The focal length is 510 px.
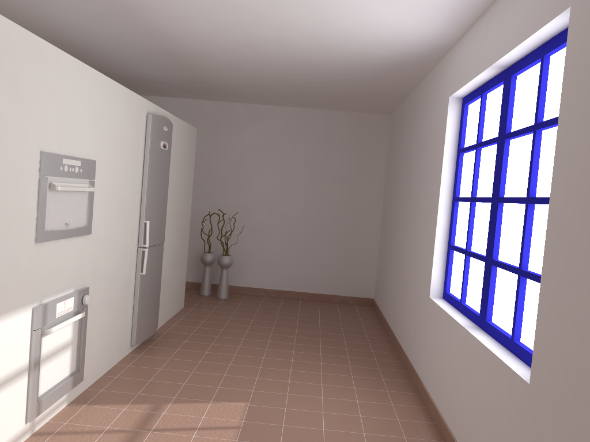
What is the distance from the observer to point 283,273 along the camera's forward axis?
6.73 m

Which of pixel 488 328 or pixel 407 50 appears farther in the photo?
pixel 407 50

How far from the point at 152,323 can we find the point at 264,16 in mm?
2660

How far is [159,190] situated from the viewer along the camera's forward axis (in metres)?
4.26

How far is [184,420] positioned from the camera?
2.96 meters

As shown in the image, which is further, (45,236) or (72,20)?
(72,20)

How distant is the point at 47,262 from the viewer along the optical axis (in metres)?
2.67

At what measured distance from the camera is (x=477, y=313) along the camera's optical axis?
9.64 ft

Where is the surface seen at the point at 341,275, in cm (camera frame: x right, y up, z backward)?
(61, -71, -670)

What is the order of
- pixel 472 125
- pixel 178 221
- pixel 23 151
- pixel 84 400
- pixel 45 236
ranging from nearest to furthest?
pixel 23 151
pixel 45 236
pixel 84 400
pixel 472 125
pixel 178 221

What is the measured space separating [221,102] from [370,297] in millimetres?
3205

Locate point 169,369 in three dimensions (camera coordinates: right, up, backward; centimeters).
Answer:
(-92, -110, -376)

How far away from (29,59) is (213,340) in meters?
2.91

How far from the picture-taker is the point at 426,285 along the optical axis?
380 cm

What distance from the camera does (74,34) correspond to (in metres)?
4.10

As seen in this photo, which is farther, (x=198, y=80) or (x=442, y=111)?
(x=198, y=80)

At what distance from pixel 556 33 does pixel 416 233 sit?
232 cm

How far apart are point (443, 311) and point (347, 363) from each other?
49.6 inches

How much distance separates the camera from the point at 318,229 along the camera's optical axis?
6683 millimetres

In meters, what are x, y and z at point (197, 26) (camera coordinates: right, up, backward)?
(-0.69, 1.39, -3.64)

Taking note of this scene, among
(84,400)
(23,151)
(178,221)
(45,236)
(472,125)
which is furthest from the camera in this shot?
(178,221)

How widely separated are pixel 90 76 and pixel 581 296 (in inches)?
107

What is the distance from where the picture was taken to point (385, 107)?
6099 millimetres
